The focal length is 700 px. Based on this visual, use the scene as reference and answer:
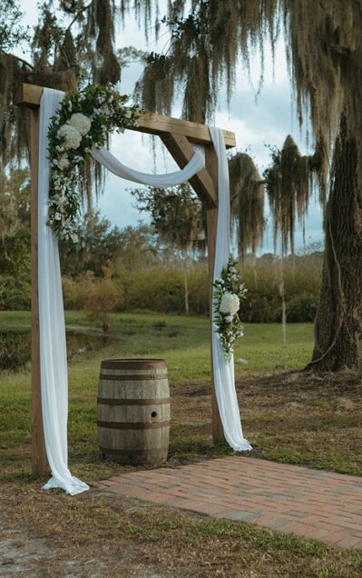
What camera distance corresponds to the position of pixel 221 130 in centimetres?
630

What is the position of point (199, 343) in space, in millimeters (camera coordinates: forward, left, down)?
(17822, -459, 1376)

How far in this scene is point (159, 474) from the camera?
16.5 ft

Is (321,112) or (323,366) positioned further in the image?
(323,366)

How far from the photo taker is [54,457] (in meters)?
4.72

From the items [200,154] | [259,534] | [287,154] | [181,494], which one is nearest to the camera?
[259,534]

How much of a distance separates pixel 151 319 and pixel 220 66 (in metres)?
16.0

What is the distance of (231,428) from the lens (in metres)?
5.96

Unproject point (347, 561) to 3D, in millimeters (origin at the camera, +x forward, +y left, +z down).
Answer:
(3249, -775, 1262)

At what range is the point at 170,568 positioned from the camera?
3.23 m

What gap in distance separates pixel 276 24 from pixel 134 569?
553 cm

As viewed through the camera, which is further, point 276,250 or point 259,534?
point 276,250

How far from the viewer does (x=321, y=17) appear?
23.1ft

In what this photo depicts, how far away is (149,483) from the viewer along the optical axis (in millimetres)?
4770

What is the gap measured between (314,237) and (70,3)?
11989mm

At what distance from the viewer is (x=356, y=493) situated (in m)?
4.45

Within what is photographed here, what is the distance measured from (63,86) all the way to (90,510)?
631cm

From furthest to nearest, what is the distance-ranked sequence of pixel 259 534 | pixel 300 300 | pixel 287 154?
1. pixel 300 300
2. pixel 287 154
3. pixel 259 534

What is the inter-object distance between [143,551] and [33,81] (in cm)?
704

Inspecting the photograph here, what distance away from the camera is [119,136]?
221 inches

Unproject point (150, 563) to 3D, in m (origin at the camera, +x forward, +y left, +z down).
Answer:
(3.29, 0.15, 1.30)

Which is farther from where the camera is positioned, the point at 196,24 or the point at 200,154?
the point at 196,24

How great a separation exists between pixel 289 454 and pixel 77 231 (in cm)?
249
